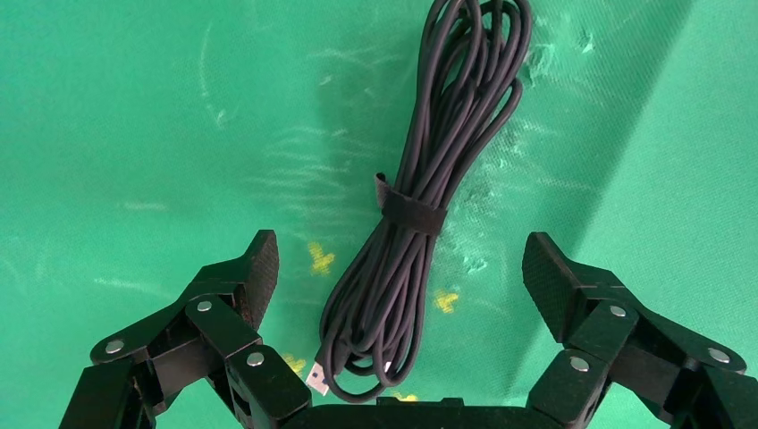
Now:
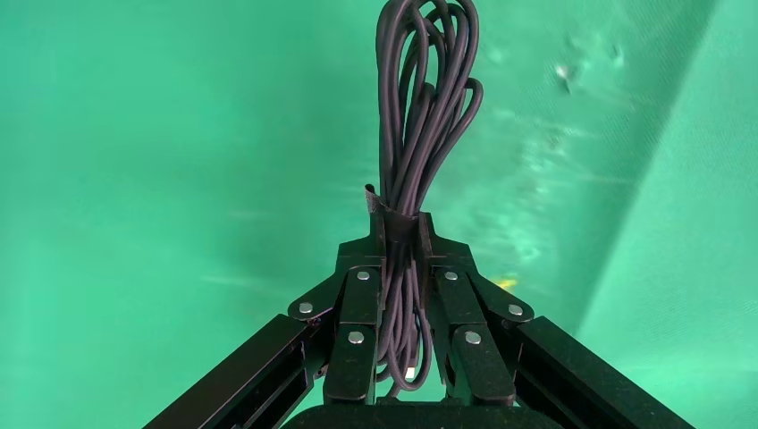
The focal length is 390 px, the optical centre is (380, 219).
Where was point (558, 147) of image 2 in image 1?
[514, 143]
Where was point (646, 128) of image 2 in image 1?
[614, 127]
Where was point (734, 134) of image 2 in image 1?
[707, 140]
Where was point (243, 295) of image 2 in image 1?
[141, 301]
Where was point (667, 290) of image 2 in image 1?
hidden
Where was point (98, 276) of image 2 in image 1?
out of view
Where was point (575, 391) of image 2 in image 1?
on the gripper
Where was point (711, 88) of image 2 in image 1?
[687, 85]
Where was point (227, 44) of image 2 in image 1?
out of view
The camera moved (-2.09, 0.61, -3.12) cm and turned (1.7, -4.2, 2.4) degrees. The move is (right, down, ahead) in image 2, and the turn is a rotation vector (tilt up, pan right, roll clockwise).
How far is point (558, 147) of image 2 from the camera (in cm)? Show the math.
In image 1: (514, 143)
Lens distortion: small
Without the rotation = (514, 143) rotated by (-1.7, 4.2, -2.4) degrees = (543, 147)
Parallax in x = 543 - 558 = -15 px
Pixels from centre = 543 - 380 = 163 px
Depth = (focal length · move right - pixels from centre · move ahead) / parallax = (390 · (-2.09) - 163 · (-3.12)) / (-15) = (-815.1 - (-508.56)) / (-15) = -306.54 / (-15) = 20.4 cm
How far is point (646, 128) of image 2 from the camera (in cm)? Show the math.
In image 1: (614, 127)
Lens distortion: small
Without the rotation = (614, 127) rotated by (-1.7, 4.2, -2.4) degrees = (649, 124)
Parallax in y = 124 - 128 = -4 px, too small to triangulate
Depth by eye ≈ 19.0 cm
